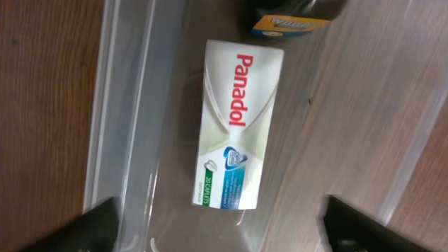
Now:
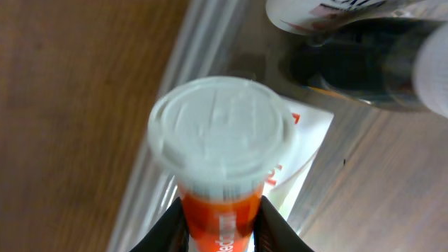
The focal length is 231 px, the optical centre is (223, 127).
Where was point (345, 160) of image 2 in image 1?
[310, 99]
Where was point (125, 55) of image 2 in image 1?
[93, 37]
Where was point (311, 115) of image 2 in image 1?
[264, 53]
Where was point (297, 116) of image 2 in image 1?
[251, 57]
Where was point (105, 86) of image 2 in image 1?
[79, 69]
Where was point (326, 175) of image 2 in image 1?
[297, 118]
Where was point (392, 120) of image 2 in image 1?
[344, 55]
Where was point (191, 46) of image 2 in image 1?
[150, 18]
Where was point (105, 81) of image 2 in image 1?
[79, 64]
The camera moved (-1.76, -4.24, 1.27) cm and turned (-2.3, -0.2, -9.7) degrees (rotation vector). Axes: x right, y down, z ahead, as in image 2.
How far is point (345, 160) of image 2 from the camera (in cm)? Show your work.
Match in image 1: (310, 99)
Lens distortion: small
Corrected for the turn = (310, 99) rotated by (2.3, 0.2, 9.7) degrees = (316, 105)
Disparity in y = 105 - 160 = -55 px
Pixels from centre = 105 - 127 = -22 px
Depth = (focal length * move down - pixels from centre * move ahead) / disparity = (231 * (-4.24) - (-22) * 1.27) / (-55) = (-979.44 - (-27.94)) / (-55) = -951.5 / (-55) = 17.3 cm
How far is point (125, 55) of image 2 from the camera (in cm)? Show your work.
Match in image 1: (93, 37)
Lens distortion: small
Corrected for the turn = (93, 37) rotated by (2.3, 0.2, 9.7) degrees = (110, 5)
Disparity in y = 5 - 55 = -50 px
Pixels from centre = 5 - 127 = -122 px
Depth = (focal length * move down - pixels from centre * move ahead) / disparity = (231 * (-4.24) - (-122) * 1.27) / (-50) = (-979.44 - (-154.94)) / (-50) = -824.5 / (-50) = 16.5 cm
